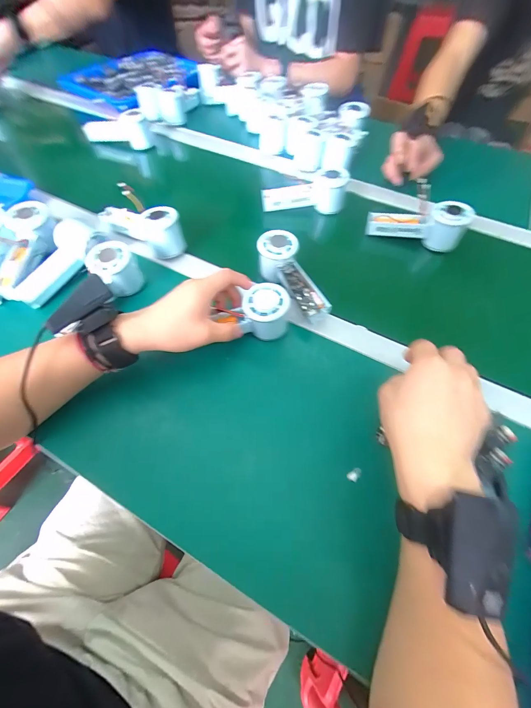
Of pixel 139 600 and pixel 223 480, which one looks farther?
pixel 139 600

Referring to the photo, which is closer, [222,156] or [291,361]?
[291,361]

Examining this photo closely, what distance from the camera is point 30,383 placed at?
295mm

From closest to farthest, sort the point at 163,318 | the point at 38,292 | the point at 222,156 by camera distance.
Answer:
1. the point at 163,318
2. the point at 38,292
3. the point at 222,156

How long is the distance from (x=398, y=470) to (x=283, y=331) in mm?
221

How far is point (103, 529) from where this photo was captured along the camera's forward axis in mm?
435

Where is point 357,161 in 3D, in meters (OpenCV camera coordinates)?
(0.191, -0.400, 0.596)

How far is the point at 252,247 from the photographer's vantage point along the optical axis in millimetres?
1143

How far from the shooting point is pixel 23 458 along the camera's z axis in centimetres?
89.6

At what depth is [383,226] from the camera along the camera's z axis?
1.643 feet

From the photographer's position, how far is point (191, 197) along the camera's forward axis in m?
1.027

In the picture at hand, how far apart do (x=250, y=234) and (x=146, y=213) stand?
678 mm

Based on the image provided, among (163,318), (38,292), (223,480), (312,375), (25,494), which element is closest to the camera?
(163,318)

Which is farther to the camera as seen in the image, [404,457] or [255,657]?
[255,657]

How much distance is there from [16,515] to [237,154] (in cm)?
129.9

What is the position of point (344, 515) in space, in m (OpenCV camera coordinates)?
(0.087, 0.177, 0.314)

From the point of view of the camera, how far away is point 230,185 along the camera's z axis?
827mm

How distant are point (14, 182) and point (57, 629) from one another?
721 millimetres

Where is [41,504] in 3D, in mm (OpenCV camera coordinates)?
(-778, 521, 995)

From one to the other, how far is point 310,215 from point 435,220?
0.222 m

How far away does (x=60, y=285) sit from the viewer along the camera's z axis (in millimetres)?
431

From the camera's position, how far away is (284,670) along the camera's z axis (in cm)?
78.8

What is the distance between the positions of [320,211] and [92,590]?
713 mm
